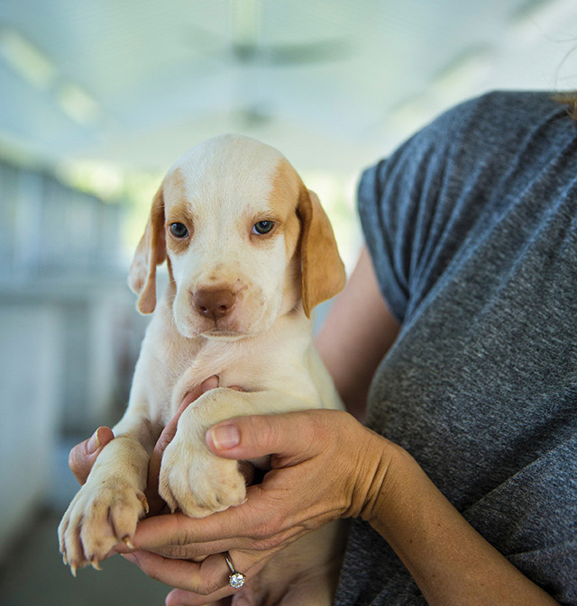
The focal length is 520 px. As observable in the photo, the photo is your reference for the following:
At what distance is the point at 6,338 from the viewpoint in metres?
4.01

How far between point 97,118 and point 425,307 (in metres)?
7.80

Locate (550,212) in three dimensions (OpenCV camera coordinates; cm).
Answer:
(67, -23, 134)

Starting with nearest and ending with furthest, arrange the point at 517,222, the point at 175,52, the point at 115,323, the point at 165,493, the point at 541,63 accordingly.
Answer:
1. the point at 165,493
2. the point at 517,222
3. the point at 541,63
4. the point at 115,323
5. the point at 175,52

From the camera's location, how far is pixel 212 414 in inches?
40.1

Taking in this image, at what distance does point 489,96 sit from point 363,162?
10650 millimetres

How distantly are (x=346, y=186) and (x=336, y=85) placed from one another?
3.54 meters

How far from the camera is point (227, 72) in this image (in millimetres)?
9172

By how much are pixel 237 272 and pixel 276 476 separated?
1.39ft

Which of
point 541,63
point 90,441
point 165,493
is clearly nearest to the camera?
point 165,493

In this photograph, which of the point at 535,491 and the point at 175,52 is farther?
the point at 175,52

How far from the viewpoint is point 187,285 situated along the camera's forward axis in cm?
110

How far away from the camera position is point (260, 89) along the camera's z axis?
10.4 meters

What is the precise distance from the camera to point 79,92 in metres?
7.01

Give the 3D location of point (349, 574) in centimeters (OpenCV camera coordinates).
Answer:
(15, 66, 127)

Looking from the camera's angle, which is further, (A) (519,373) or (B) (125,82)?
(B) (125,82)

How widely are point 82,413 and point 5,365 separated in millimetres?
1573

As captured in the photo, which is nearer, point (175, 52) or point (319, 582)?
point (319, 582)

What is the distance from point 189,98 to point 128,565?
868 centimetres

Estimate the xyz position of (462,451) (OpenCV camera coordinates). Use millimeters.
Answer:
(418, 356, 1254)

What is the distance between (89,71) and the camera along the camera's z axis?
653 cm

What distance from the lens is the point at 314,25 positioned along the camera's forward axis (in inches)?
313

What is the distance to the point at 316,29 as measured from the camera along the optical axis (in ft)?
26.5
